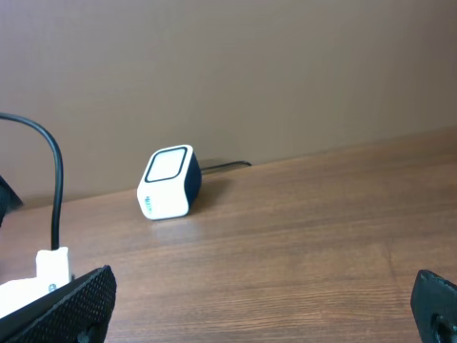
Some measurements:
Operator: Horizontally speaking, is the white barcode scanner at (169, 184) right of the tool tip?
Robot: No
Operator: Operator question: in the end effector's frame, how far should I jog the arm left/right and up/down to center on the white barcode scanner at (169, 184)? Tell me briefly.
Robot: Go 16 cm to the left and 16 cm down.
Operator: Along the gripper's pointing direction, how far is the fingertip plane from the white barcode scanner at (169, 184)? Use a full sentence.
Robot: Moving straight along its axis, the tool tip reaches the level of the white barcode scanner at (169, 184) after 38 cm.
